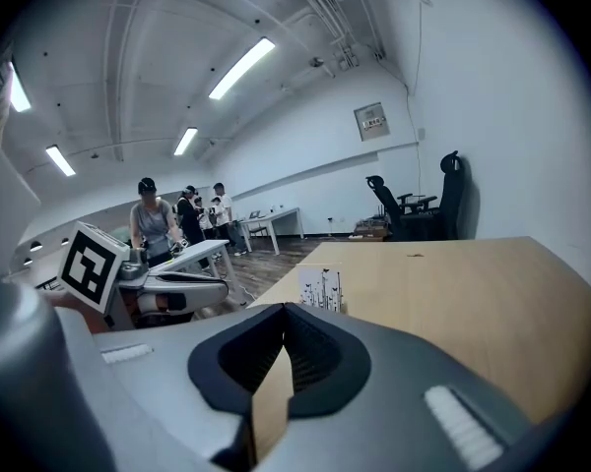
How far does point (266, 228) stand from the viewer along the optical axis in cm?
359.7

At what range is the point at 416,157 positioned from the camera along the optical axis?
1638 millimetres

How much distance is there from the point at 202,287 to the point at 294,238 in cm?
326.8

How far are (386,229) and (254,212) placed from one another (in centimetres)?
253.6

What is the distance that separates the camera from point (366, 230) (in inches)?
88.17

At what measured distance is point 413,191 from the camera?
6.009 ft

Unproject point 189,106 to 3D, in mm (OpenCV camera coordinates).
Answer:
(-1972, -2470, 1845)

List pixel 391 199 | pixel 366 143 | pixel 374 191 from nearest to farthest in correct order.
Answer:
pixel 391 199 < pixel 374 191 < pixel 366 143

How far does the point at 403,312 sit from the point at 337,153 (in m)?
2.541

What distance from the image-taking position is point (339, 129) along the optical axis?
6.717 feet

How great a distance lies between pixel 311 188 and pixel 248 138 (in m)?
1.987

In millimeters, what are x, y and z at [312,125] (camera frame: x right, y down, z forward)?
(327, -1926, 2225)

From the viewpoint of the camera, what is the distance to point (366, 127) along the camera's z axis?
1.830 metres

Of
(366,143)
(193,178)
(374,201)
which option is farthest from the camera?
(193,178)

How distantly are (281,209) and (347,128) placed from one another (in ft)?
7.042

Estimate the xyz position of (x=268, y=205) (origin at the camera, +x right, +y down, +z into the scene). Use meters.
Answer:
(-0.668, -0.771, 3.588)

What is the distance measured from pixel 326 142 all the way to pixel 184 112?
112.29 inches

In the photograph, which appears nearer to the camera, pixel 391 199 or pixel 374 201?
pixel 391 199

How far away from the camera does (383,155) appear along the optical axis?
188.7 cm

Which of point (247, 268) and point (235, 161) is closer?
point (247, 268)

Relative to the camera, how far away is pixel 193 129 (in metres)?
1.984

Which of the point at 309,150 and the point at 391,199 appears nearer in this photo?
the point at 391,199

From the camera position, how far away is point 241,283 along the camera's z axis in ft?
6.300
